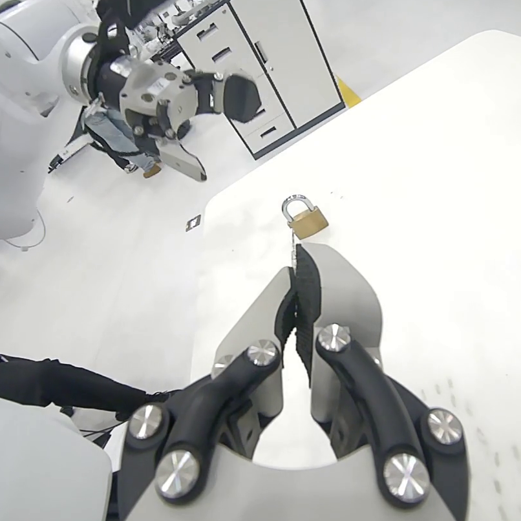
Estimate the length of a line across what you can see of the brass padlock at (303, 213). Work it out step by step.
Actual size ≈ 4.1 cm
Edge pixels: (288, 224), (315, 206)
Apparent size = √((315 - 288)² + (224 - 206)²) = 32 px
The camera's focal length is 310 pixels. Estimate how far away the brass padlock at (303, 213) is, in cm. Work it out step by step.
Distance = focal length × actual size / apparent size = 310 × 4.1 / 32 = 39.7 cm
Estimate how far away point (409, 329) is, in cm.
26.4
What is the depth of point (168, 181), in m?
2.948
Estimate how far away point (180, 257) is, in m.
1.988
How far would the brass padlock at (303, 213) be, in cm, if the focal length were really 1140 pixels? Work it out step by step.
Distance = focal length × actual size / apparent size = 1140 × 4.1 / 32 = 146.1 cm
